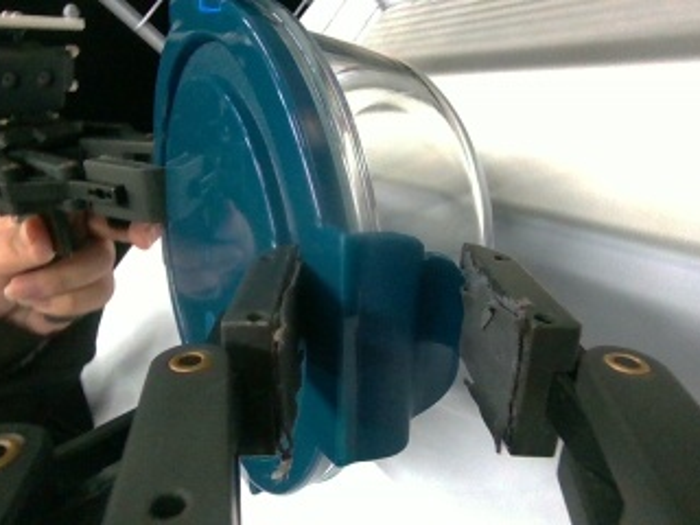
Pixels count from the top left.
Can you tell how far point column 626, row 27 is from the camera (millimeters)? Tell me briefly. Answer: Seen from the camera, point column 626, row 27 lies at a depth of 224 mm.
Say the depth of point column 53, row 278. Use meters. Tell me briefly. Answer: Point column 53, row 278 sits 0.247 m from the camera.
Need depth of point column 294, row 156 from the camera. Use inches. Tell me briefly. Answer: Looking through the camera, point column 294, row 156 is about 3.7 in away.
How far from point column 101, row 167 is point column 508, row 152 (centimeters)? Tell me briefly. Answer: Point column 508, row 152 and point column 101, row 167 sit about 18.5 cm from each other.
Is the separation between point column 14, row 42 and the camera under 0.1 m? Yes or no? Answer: no
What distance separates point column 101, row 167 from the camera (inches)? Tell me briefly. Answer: The distance between the lens and point column 101, row 167 is 7.6 in.
